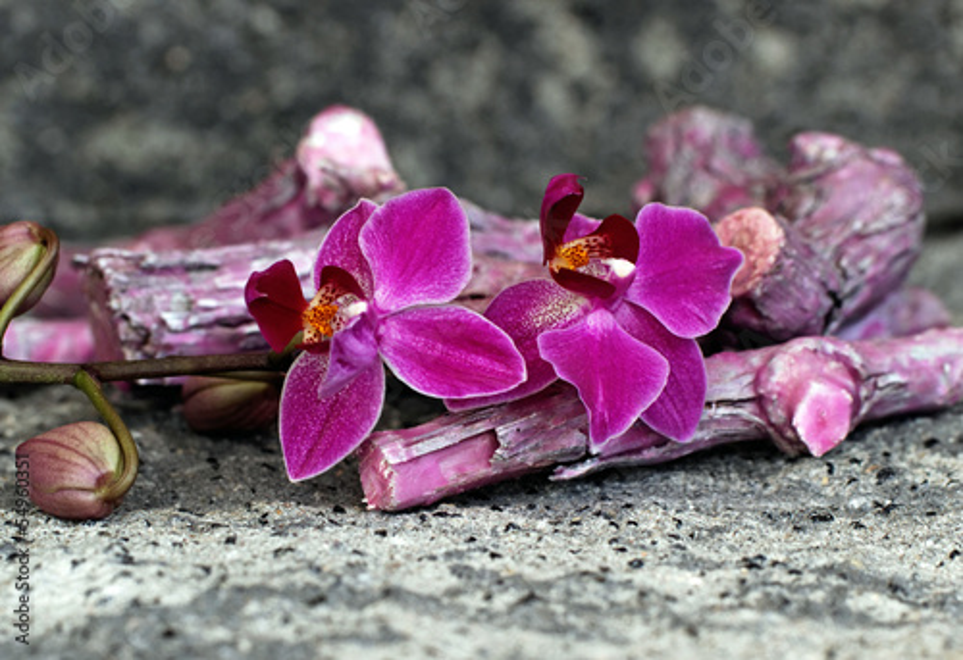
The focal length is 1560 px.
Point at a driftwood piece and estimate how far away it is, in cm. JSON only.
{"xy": [218, 299], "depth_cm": 36.0}
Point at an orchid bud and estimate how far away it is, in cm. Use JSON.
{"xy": [72, 470], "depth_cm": 30.5}
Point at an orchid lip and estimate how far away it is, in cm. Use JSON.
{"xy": [330, 316], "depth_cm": 30.9}
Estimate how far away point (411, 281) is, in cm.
31.0
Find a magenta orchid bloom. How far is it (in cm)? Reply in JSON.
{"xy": [376, 324], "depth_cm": 30.8}
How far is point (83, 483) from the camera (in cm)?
30.5
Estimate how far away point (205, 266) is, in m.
0.364
